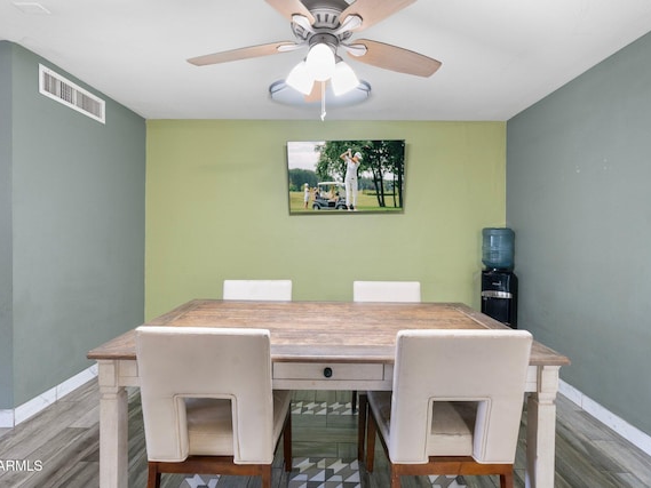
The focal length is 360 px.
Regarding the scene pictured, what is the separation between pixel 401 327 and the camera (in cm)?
178

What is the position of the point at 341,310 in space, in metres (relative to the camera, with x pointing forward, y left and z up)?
(2.16, -0.10, -0.39)

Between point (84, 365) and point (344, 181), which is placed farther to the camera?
point (344, 181)

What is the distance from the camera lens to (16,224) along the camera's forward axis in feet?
7.83

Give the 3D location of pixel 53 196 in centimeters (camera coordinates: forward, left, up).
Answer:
(271, 203, 36)

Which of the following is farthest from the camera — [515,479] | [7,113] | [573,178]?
[573,178]

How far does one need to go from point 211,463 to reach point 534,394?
131cm

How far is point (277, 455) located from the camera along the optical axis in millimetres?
2110

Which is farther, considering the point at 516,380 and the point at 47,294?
the point at 47,294

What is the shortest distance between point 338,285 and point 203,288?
1.49 metres

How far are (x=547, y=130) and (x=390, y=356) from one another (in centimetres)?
288

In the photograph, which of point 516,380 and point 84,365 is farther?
point 84,365

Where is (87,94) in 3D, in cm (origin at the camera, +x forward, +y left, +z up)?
(306, 200, 126)

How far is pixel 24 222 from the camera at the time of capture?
8.04ft

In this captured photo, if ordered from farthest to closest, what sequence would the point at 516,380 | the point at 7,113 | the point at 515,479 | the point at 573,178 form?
the point at 573,178
the point at 7,113
the point at 515,479
the point at 516,380

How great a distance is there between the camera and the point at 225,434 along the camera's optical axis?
1.39 m

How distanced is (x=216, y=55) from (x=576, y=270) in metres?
2.93

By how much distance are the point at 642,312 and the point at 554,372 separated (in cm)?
133

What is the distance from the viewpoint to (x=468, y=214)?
3.97 m

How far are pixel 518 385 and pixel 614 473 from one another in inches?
51.8

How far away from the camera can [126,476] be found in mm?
1511

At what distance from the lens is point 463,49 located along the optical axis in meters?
2.42

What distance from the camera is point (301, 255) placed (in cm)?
399
